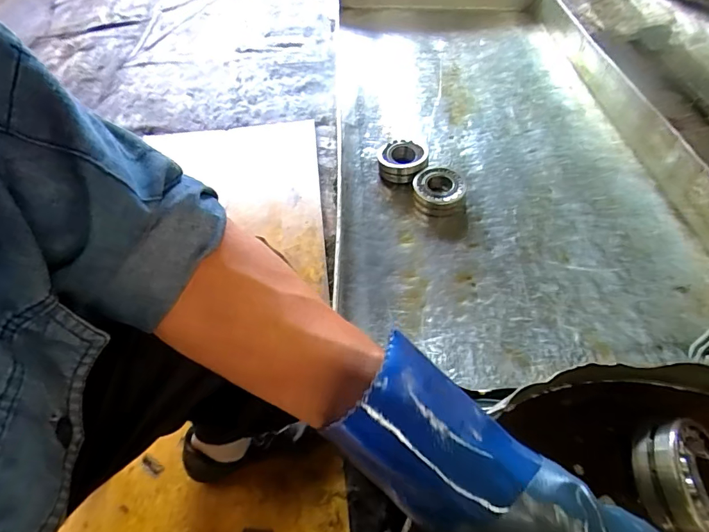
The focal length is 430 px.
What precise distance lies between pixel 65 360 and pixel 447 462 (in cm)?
23.5

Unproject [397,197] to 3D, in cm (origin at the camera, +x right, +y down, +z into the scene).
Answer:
(10.1, -16.3, 102.5)

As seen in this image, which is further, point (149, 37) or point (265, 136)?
point (149, 37)

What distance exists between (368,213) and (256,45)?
1.29 m

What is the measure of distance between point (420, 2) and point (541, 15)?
43.6 cm

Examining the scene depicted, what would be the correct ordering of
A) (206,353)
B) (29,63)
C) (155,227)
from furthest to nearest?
(206,353), (155,227), (29,63)

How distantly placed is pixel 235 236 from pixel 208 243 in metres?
0.03

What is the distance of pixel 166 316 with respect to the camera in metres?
0.29

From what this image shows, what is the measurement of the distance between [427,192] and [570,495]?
0.79m

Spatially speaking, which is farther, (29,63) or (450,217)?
(450,217)

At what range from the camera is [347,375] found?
27.5 centimetres

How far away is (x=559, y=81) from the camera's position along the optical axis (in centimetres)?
128.2

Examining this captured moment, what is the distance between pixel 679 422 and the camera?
1.459ft

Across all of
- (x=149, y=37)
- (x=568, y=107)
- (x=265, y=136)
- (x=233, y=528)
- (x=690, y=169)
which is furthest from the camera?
(x=149, y=37)

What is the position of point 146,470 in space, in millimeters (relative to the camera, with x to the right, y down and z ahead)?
(-373, 366, 782)

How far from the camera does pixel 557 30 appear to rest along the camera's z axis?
1440 mm

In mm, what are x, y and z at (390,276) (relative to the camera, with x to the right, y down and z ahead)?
(72, 21, 860)

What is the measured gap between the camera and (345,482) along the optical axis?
0.75 metres

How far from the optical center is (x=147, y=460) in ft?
2.58

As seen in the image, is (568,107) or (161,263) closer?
(161,263)

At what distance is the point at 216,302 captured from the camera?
0.29 meters

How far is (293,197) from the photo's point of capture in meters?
1.25

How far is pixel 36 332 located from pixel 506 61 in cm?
146.2
